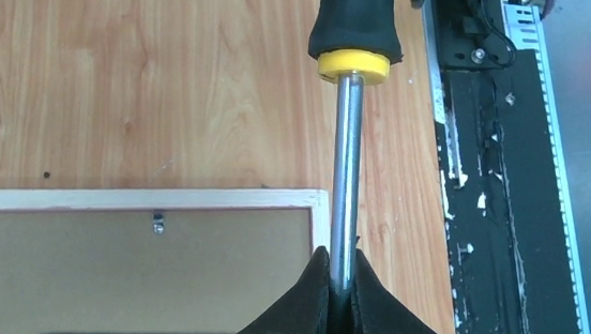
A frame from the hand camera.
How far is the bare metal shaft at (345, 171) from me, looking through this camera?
That's 10.5 cm.
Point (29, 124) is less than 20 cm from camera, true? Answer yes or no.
no
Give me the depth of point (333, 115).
Somewhere near 40.6 cm.
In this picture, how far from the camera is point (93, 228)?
That's 35.3 cm.
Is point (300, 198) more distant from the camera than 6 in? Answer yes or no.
yes
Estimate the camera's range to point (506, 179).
40.7 cm or so.
